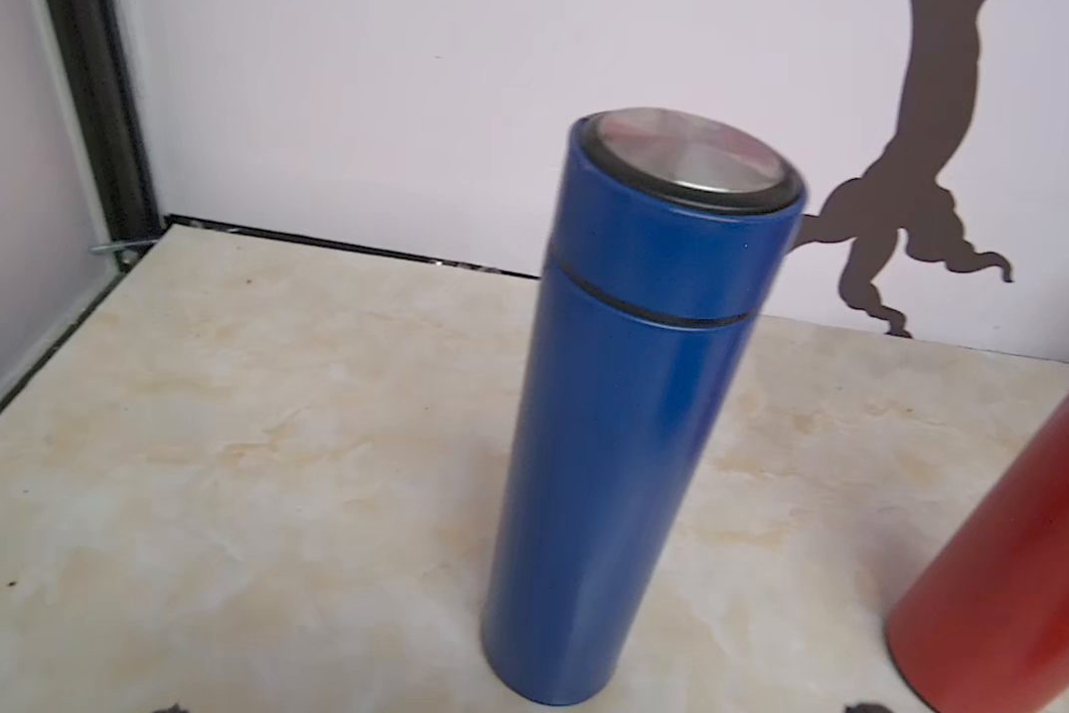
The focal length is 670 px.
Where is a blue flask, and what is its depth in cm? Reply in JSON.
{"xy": [677, 214], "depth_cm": 15.2}
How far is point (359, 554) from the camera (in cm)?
32.8
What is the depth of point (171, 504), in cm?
33.6
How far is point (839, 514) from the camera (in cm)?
38.9
